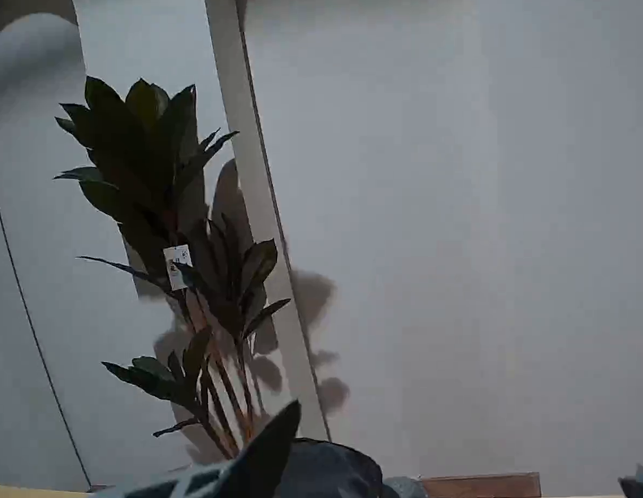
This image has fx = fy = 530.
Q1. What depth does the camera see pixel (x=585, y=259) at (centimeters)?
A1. 138.2 centimeters.

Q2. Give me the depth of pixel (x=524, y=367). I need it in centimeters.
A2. 149.9 centimeters.

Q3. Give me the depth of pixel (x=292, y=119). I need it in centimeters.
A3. 184.6 centimeters.

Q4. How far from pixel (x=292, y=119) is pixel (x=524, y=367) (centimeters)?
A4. 110.8 centimeters.

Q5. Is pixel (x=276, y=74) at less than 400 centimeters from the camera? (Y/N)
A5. Y.

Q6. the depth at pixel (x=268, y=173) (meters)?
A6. 1.910 meters.

